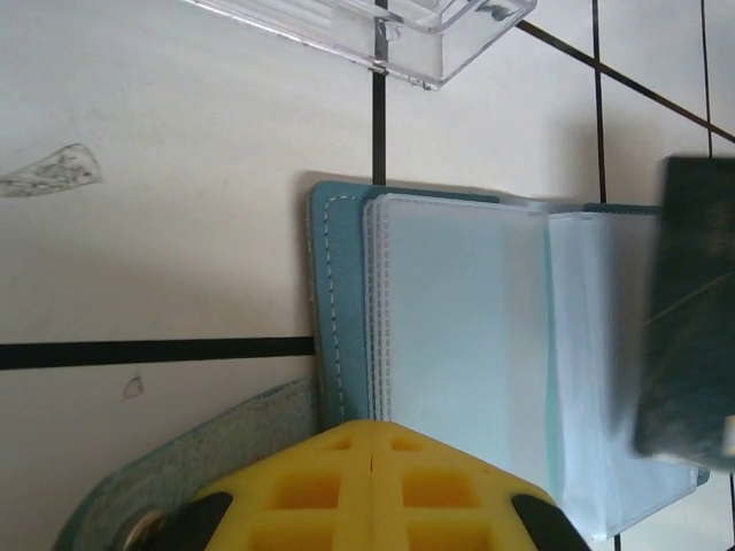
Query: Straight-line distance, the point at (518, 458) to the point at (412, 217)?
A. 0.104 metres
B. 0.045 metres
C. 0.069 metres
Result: C. 0.069 metres
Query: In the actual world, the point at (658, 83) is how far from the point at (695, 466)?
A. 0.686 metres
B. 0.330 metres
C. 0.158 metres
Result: C. 0.158 metres
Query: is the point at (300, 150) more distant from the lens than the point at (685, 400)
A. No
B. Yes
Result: A. No
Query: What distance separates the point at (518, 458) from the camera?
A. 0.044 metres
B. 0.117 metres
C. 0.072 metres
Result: B. 0.117 metres
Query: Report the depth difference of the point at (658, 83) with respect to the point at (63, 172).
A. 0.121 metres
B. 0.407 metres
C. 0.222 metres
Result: A. 0.121 metres
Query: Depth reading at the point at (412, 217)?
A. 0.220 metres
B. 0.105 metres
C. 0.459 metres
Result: B. 0.105 metres
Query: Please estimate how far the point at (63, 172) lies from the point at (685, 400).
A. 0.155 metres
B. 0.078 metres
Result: A. 0.155 metres
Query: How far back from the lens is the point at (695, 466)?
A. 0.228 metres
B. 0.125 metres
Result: B. 0.125 metres
